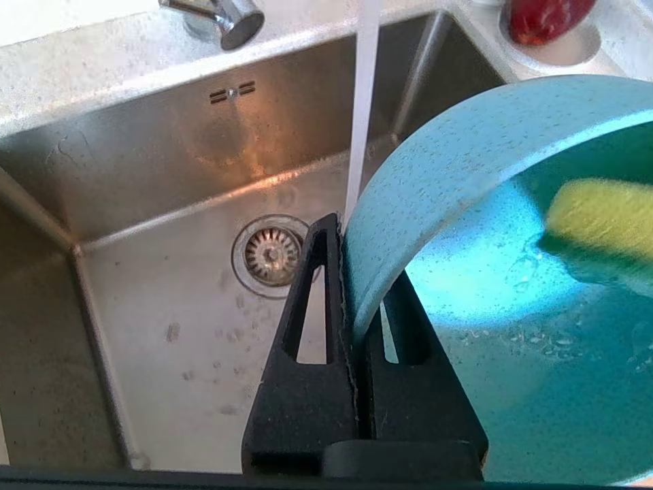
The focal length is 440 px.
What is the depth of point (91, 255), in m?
0.588
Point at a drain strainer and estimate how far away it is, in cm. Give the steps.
Position in the image: (267, 246)
Endpoints: (256, 293), (276, 214)
Size in pixels = √((276 − 256)² + (293 − 214)²) = 81 px
True size ≈ 11.5 cm
Depth = focal length × true size ÷ size in pixels = 440 × 11.5 ÷ 81 = 62.5 cm
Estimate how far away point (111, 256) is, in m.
0.588
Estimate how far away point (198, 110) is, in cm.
47.5
